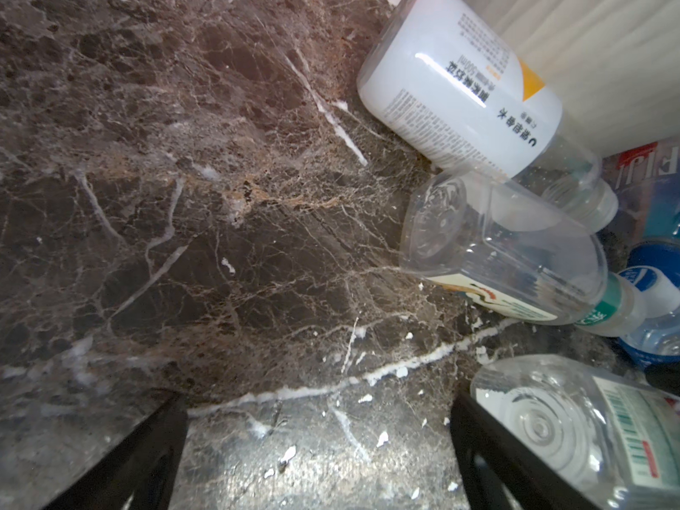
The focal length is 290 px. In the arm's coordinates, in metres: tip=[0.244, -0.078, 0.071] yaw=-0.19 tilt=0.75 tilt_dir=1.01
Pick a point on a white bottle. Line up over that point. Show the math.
White bottle: pixel (447, 89)
Going straight down, the gripper lands at: (275, 375)
Offset right in the picture ≈ 0.072 m
Offset up in the picture ≈ 0.134 m
Picture right, in the arm's axes = (cos(yaw), sin(yaw)) = (cos(-0.19), sin(-0.19)) = (0.982, -0.189)
Picture up, in the arm's axes = (-sin(yaw), cos(yaw)) = (0.189, 0.982)
Move = offset right × picture right + offset up × picture up = 0.072 × (0.982, -0.189) + 0.134 × (0.189, 0.982) = (0.096, 0.118) m
Goal = tip + move = (0.244, -0.078) + (0.096, 0.118) = (0.340, 0.040) m
Length of the move = √(0.096² + 0.118²) = 0.152 m
Lined up to begin with (within 0.02 m)? 0.152 ≥ 0.02, so no
